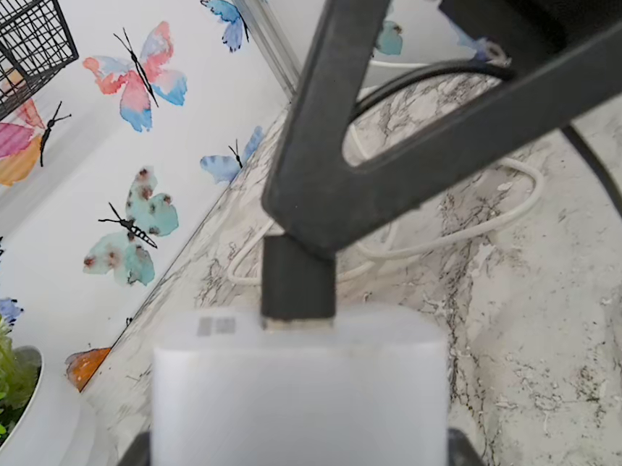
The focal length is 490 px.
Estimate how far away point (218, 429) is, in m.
0.066
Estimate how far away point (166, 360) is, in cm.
6.6
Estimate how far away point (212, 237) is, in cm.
61.8
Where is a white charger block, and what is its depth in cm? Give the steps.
Position in the image: (297, 436)
Opposite edges: (150, 452), (446, 452)
Span in pixels = 446 - 150 = 296 px
True span ≈ 4.1 cm
Depth = focal length * true span / span in pixels = 490 * 4.1 / 296 = 6.8 cm
